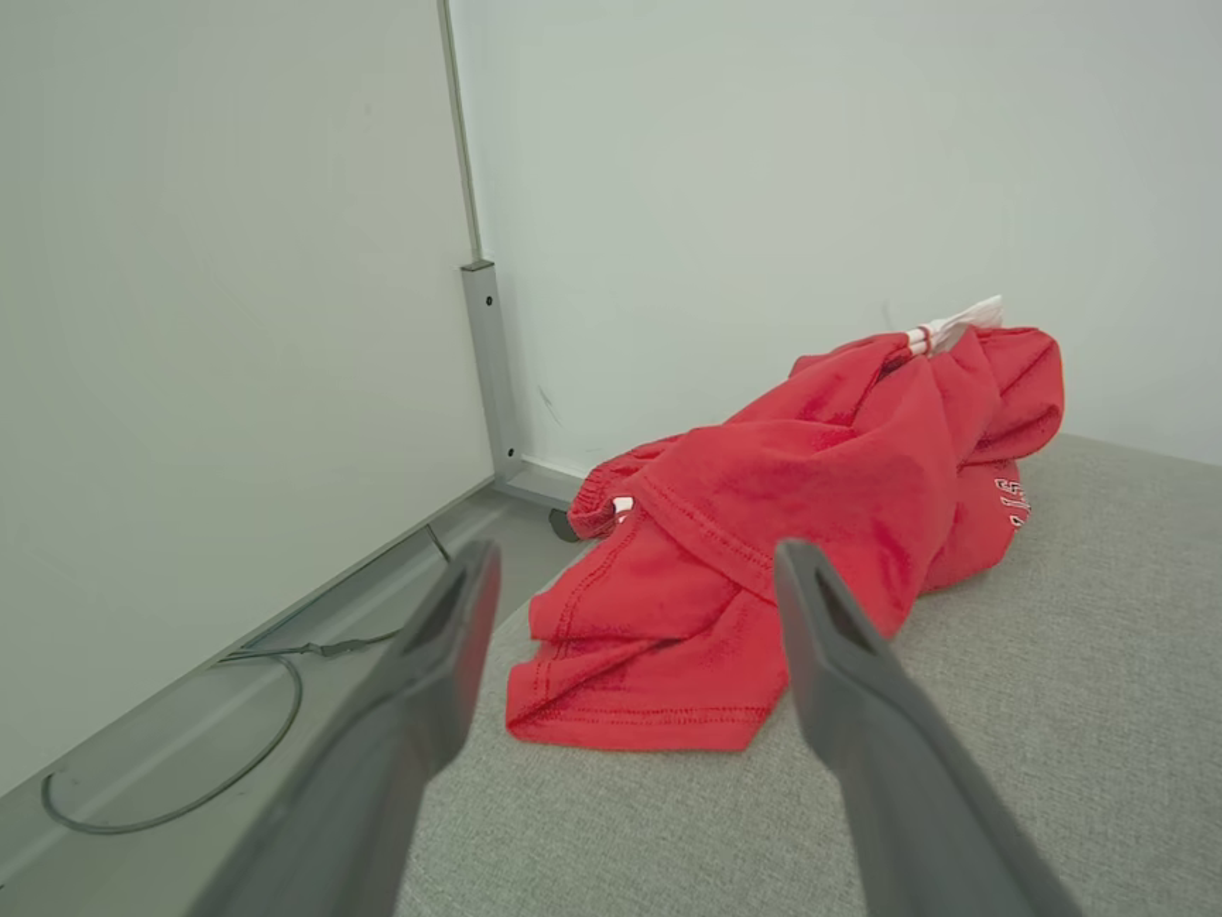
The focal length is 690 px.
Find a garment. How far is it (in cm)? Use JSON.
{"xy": [859, 464], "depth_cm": 29.0}
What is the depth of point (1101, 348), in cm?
57.5
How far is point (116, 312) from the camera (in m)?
0.54
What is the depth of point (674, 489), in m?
0.32
